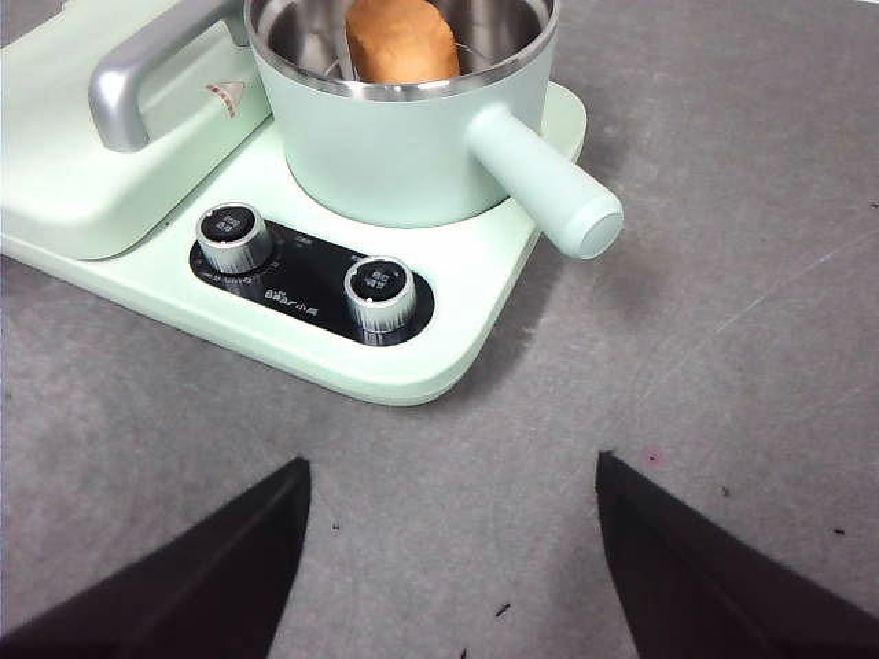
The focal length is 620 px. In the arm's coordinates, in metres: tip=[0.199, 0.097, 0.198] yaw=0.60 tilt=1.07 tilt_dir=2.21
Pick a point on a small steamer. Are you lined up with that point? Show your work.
Small steamer: at (412, 150)
Going straight down, the gripper lands: below the image
Offset right in the image: about -0.024 m
Offset up in the image: about 0.199 m
Image right, in the arm's axes = (cos(yaw), sin(yaw)) = (cos(0.60), sin(0.60)) = (0.825, 0.565)
Image up, in the arm's axes = (-sin(yaw), cos(yaw)) = (-0.565, 0.825)
Move = offset right * image right + offset up * image up = -0.024 * (0.825, 0.565) + 0.199 * (-0.565, 0.825) = (-0.132, 0.151) m
Goal = tip + move = (0.199, 0.097) + (-0.132, 0.151) = (0.067, 0.248) m
Length of the move = sqrt((-0.132)^2 + 0.151^2) = 0.201 m
Lined up (within 0.02 m)? 0.201 >= 0.02, so no
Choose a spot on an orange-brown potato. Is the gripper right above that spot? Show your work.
Orange-brown potato: at (398, 41)
Going straight down, the gripper lands: below the image
Offset right in the image: about -0.029 m
Offset up in the image: about 0.241 m
Image right, in the arm's axes = (cos(yaw), sin(yaw)) = (cos(0.60), sin(0.60)) = (0.825, 0.565)
Image up, in the arm's axes = (-sin(yaw), cos(yaw)) = (-0.565, 0.825)
Move = offset right * image right + offset up * image up = -0.029 * (0.825, 0.565) + 0.241 * (-0.565, 0.825) = (-0.160, 0.182) m
Goal = tip + move = (0.199, 0.097) + (-0.160, 0.182) = (0.039, 0.279) m
Length of the move = sqrt((-0.160)^2 + 0.182^2) = 0.242 m
Lined up (within 0.02 m)? 0.242 >= 0.02, so no
